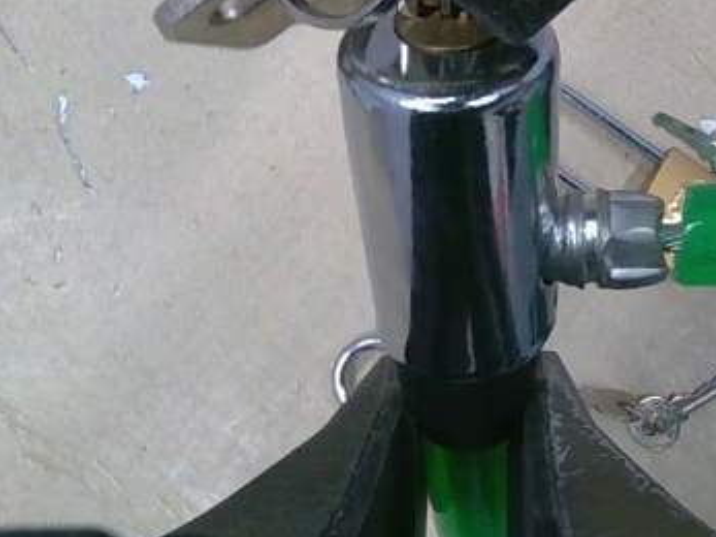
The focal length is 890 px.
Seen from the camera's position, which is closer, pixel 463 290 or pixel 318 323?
pixel 463 290

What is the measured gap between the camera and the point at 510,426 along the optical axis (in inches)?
4.55

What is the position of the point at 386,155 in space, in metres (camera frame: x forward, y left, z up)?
(0.094, -0.003, 0.012)

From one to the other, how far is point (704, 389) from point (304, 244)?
122mm

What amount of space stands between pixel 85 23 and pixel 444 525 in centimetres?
19.4

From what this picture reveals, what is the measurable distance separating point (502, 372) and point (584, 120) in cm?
15.8

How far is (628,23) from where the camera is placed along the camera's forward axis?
9.79 inches

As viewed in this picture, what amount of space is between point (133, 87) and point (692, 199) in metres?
0.199

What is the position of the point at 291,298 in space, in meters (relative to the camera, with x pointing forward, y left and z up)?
(0.258, 0.017, -0.008)

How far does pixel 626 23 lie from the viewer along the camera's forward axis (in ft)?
0.816

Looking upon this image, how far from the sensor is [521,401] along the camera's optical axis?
0.374ft

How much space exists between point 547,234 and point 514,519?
4.3 centimetres

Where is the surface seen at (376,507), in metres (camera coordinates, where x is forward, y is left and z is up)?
(0.088, -0.002, -0.023)

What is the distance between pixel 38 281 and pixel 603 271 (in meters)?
0.201

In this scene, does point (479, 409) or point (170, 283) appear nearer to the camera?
point (479, 409)

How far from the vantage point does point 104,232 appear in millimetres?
264

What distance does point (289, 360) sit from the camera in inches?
10.14

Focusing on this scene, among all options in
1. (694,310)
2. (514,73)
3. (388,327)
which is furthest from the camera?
(694,310)

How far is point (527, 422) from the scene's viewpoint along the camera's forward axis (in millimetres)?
111

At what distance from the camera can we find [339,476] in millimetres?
95

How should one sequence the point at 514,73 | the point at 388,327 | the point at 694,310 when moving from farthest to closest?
1. the point at 694,310
2. the point at 388,327
3. the point at 514,73

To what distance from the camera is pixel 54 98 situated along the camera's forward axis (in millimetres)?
266

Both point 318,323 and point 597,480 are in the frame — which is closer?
point 597,480
